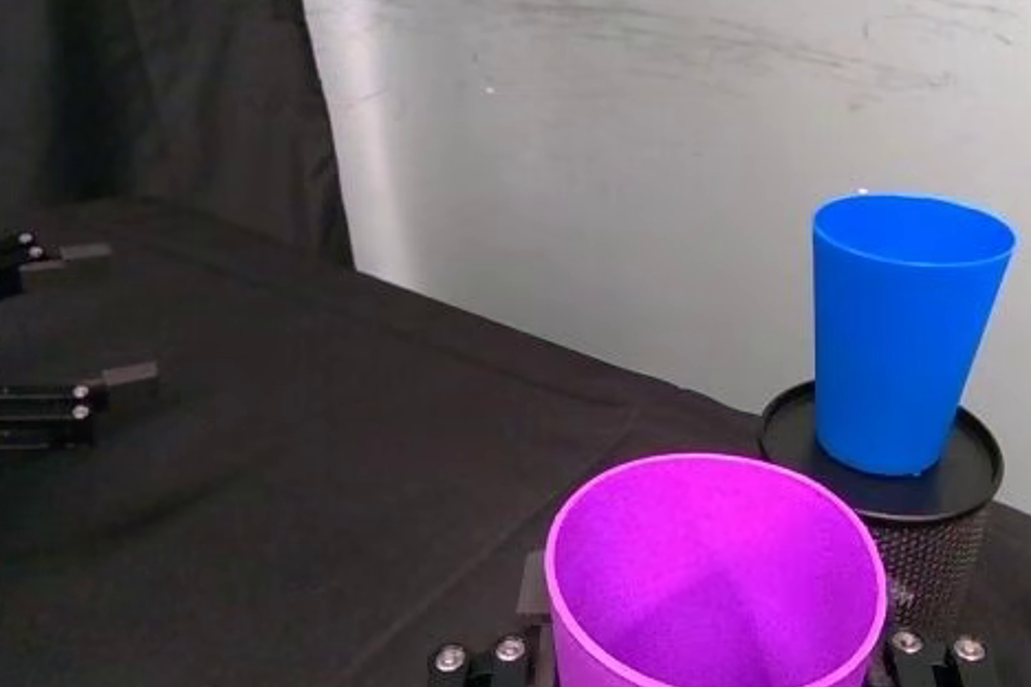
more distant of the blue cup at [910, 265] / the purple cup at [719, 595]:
the blue cup
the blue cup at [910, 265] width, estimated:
51 millimeters
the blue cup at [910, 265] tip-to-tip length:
94 millimeters
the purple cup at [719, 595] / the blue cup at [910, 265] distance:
124 millimeters
